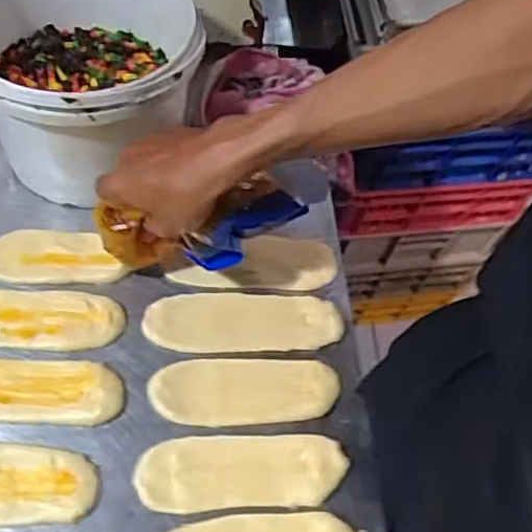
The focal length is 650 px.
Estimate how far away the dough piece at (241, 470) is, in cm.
53.2
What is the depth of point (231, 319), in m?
0.595
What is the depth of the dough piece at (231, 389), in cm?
56.8
